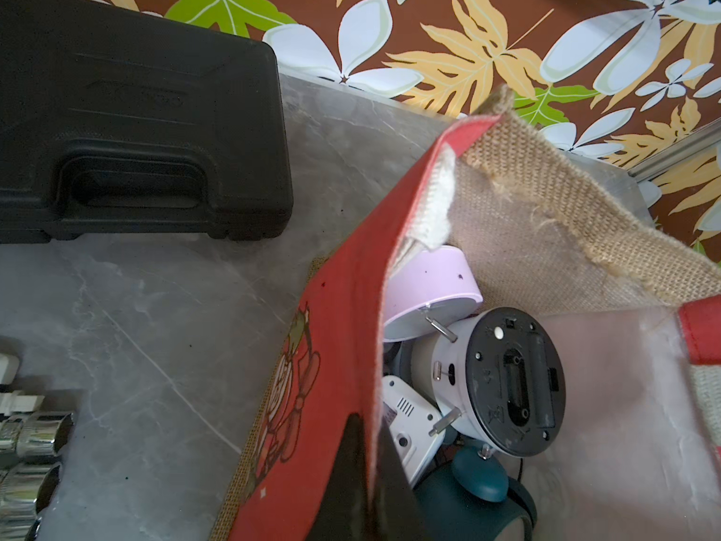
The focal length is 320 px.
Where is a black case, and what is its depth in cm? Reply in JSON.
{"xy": [99, 118], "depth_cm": 23.5}
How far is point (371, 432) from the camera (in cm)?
7.7
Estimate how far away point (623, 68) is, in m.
0.491
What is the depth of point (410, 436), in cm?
21.2
